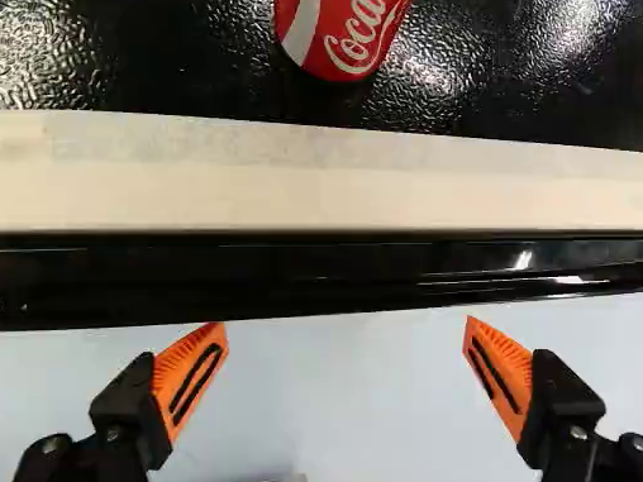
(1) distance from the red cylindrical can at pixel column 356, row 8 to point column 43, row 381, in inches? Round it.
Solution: I get 43 in.
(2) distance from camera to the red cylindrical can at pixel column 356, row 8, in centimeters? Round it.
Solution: 12 cm, roughly.
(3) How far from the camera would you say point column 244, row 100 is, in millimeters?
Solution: About 151 mm.
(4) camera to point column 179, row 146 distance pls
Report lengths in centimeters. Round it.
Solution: That's 14 cm.
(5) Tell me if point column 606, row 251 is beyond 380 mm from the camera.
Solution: no
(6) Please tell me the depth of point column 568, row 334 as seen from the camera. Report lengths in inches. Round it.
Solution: Point column 568, row 334 sits about 41 in away.
